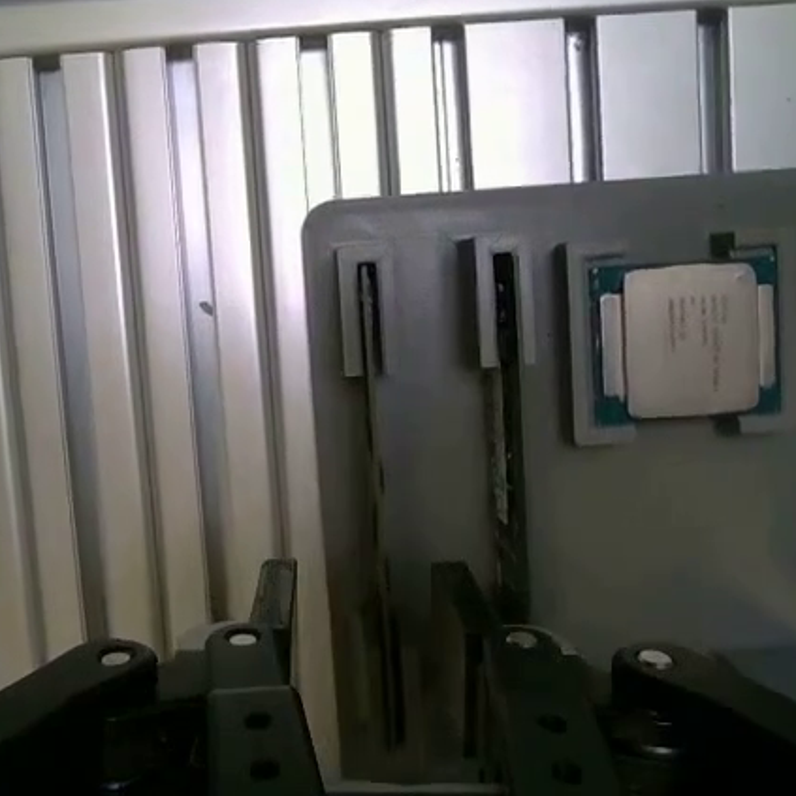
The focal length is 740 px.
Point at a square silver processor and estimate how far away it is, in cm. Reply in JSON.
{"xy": [693, 335], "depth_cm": 20.5}
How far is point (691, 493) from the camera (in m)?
0.222
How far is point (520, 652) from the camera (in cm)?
10.1
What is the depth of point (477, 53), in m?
0.222
